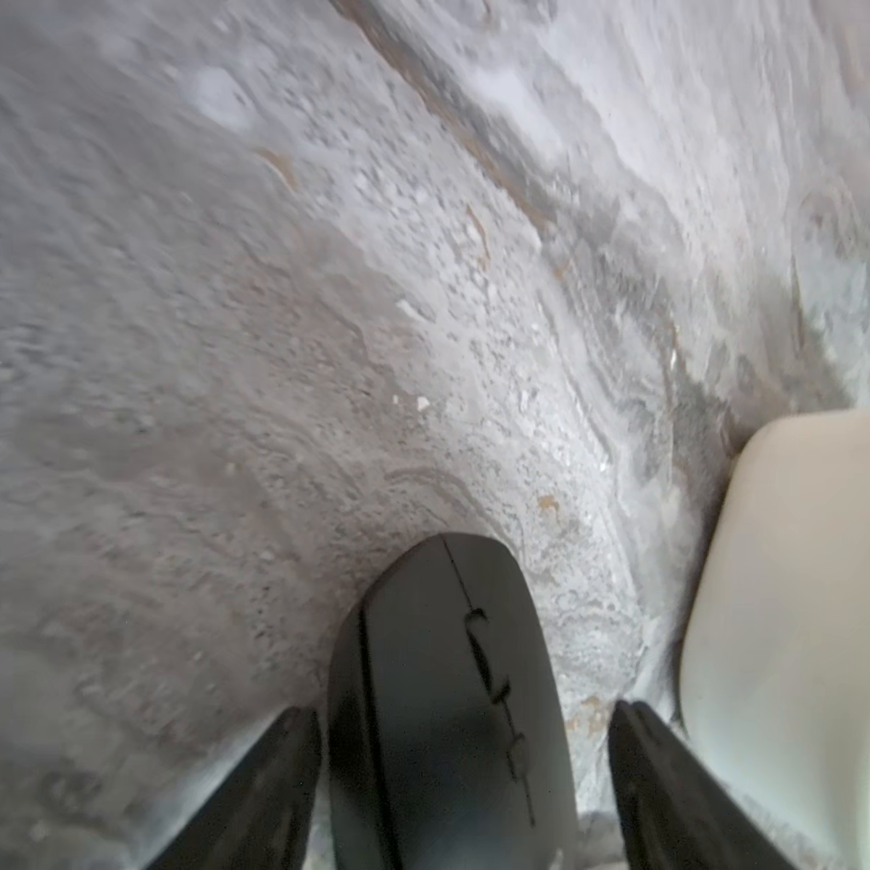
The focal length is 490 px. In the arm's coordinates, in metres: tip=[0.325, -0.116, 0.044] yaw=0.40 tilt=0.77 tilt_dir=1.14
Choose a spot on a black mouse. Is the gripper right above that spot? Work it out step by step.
Black mouse: pixel (444, 640)
Where the gripper would land: (465, 720)
Offset right in the image: about -0.001 m
Offset up in the image: about 0.013 m
Image right, in the arm's axes = (cos(yaw), sin(yaw)) = (cos(0.40), sin(0.40)) = (0.921, 0.389)
Image up, in the arm's axes = (-sin(yaw), cos(yaw)) = (-0.389, 0.921)
Move = offset right * image right + offset up * image up = -0.001 * (0.921, 0.389) + 0.013 * (-0.389, 0.921) = (-0.006, 0.012) m
Goal = tip + move = (0.325, -0.116) + (-0.006, 0.012) = (0.319, -0.104) m
Distance to move = sqrt((-0.006)^2 + 0.012^2) = 0.013 m
Lined up (within 0.02 m)? 0.013 < 0.02, so yes
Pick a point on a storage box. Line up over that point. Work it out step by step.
Storage box: pixel (797, 565)
Where the gripper would land: (465, 720)
Offset right in the image: about 0.122 m
Offset up in the image: about 0.016 m
Image right, in the arm's axes = (cos(yaw), sin(yaw)) = (cos(0.40), sin(0.40)) = (0.921, 0.389)
Image up, in the arm's axes = (-sin(yaw), cos(yaw)) = (-0.389, 0.921)
Move = offset right * image right + offset up * image up = 0.122 * (0.921, 0.389) + 0.016 * (-0.389, 0.921) = (0.106, 0.062) m
Goal = tip + move = (0.325, -0.116) + (0.106, 0.062) = (0.431, -0.054) m
Distance to move = sqrt(0.106^2 + 0.062^2) = 0.123 m
Lined up before moving (within 0.02 m)? 0.123 >= 0.02, so no
